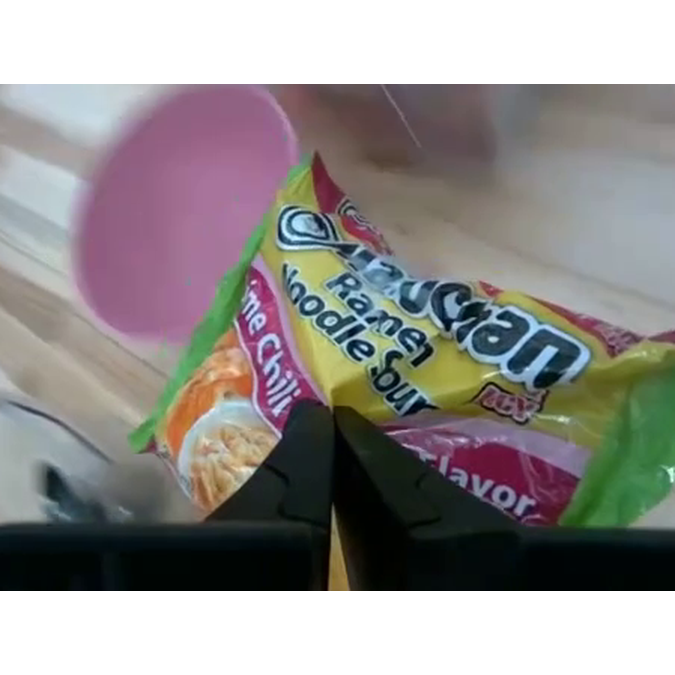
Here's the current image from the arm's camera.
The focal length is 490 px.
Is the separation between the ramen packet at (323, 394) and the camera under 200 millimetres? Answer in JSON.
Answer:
{"value": true}
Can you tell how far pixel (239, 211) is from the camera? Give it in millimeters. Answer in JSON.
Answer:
{"value_mm": 304}
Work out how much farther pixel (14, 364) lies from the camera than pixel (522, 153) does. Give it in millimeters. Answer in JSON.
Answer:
{"value_mm": 114}
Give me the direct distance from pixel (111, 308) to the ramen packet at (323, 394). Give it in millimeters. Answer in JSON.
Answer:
{"value_mm": 202}
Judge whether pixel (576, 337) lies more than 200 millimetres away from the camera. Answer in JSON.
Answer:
{"value": false}
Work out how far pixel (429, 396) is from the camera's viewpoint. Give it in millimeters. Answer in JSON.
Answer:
{"value_mm": 110}
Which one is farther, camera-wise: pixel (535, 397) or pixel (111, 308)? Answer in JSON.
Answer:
{"value": "pixel (111, 308)"}
